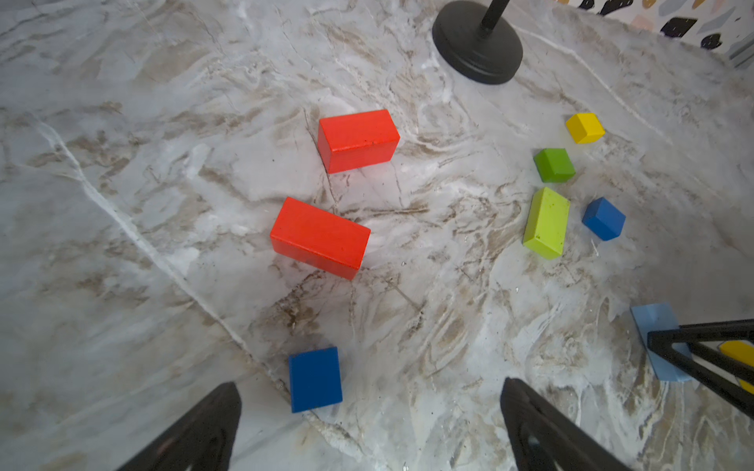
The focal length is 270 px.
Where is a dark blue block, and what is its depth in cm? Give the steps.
Location: (315, 379)
Opposite edges: (289, 382), (340, 377)
Size in the image = √((340 − 289)² + (382 − 377)²) = 51 px
Real size ≈ 3.0 cm
Distance from the camera = focal length × real size / size in the image = 270 × 3.0 / 51 = 15.9 cm
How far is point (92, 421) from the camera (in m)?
0.142
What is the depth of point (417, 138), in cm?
26.0
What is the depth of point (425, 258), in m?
0.220
